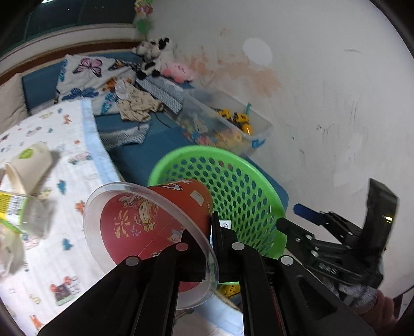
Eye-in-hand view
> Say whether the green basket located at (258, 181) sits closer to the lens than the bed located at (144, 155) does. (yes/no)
Yes.
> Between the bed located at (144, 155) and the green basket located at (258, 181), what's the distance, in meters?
Roughly 0.527 m in a straight line.
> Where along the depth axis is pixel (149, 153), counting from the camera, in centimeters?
The camera is 69.7 cm from pixel (149, 153).
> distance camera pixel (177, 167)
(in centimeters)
31.0 cm from the camera.
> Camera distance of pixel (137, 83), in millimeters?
965 mm.
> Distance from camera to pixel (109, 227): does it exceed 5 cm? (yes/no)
Yes.
